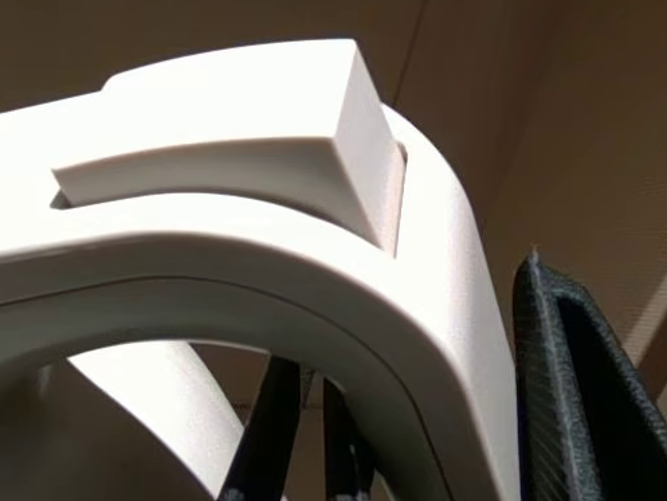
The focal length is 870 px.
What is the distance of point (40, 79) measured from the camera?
1.228 ft

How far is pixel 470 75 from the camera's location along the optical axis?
1.259ft

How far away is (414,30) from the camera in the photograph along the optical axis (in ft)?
1.27

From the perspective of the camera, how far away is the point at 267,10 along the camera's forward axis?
0.38 m

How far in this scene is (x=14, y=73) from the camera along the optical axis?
14.60 inches
